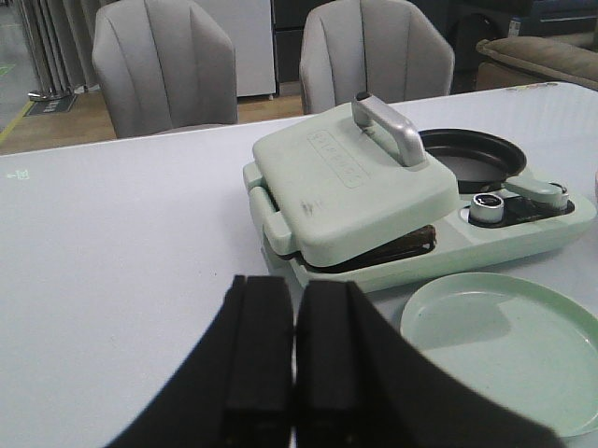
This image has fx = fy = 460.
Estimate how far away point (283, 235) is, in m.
0.444
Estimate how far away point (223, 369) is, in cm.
7.7
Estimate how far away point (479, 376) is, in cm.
39.2
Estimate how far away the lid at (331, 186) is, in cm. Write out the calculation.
True size ~ 18.3 cm
Endpoints: (259, 219), (422, 147)
Size in the image = sqrt((422 - 259)**2 + (219 - 147)**2) = 178 px
Distance from the camera = focal length * true size / size in the image = 460 * 18.3 / 178 = 47.3 cm
